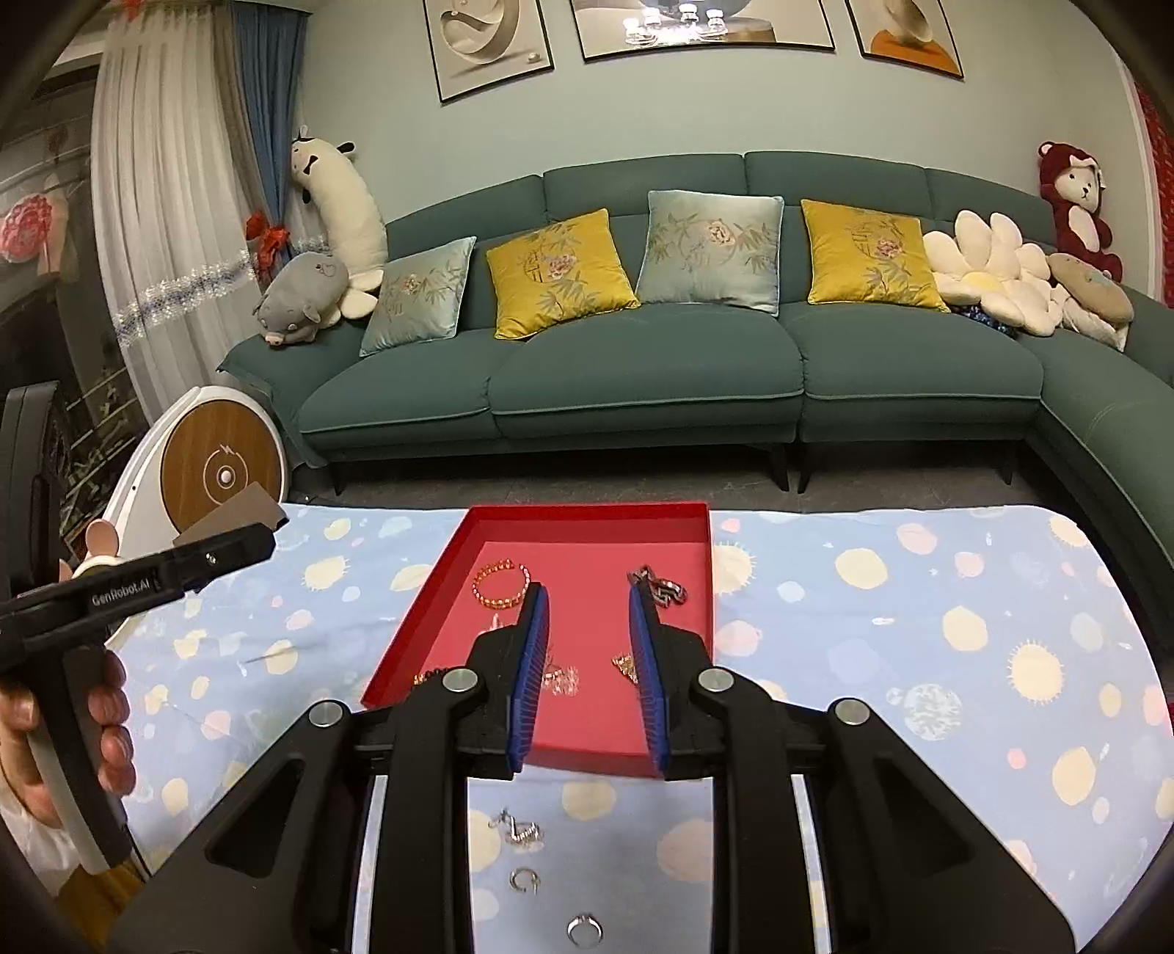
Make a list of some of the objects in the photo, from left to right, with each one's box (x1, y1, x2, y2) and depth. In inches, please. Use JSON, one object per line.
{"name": "green sofa", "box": [222, 152, 1174, 633], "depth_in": 47.3}
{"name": "gray plush toy", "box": [253, 252, 349, 346], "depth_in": 45.4}
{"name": "light blue cushion", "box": [360, 237, 475, 357], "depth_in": 52.2}
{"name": "red tray", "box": [362, 503, 713, 776], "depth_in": 17.2}
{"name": "yellow cushion", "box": [486, 209, 640, 340], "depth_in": 47.9}
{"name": "silver earring", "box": [489, 808, 542, 846], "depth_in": 8.6}
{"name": "silver earring", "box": [627, 564, 688, 608], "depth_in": 14.4}
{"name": "light blue cushion", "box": [636, 190, 784, 316], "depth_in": 43.9}
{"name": "yellow cushion", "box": [802, 200, 949, 312], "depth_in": 38.5}

